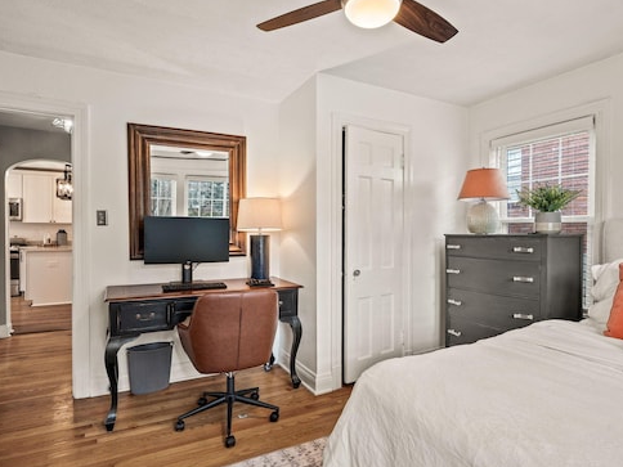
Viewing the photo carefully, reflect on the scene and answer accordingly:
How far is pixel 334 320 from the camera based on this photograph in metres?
3.03

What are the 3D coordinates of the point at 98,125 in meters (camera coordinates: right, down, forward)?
(-1.62, -0.82, 2.96)

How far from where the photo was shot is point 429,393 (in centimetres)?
124

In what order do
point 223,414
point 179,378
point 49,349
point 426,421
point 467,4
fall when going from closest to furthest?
point 426,421, point 467,4, point 223,414, point 179,378, point 49,349

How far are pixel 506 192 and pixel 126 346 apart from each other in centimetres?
327

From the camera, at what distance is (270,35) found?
7.88 feet

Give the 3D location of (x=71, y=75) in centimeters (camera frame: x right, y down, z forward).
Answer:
(-177, -117, 287)

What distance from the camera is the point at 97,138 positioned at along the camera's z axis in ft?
9.70

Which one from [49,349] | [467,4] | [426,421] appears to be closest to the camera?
[426,421]

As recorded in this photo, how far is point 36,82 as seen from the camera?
2.78 metres

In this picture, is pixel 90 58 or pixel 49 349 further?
pixel 49 349

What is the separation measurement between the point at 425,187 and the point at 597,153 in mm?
1306

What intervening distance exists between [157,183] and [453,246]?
8.29 feet

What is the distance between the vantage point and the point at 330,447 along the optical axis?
1.44 metres

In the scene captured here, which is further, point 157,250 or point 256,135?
point 256,135

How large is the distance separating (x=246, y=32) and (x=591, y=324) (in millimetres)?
2649

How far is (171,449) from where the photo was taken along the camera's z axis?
2.19 m

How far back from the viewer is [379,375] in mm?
1431

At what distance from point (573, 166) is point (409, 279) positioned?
1578 mm

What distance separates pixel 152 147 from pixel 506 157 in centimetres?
313

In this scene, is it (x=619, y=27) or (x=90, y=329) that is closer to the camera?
(x=619, y=27)

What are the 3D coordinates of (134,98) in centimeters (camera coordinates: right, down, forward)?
(-140, -107, 307)

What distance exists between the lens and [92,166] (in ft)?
9.62
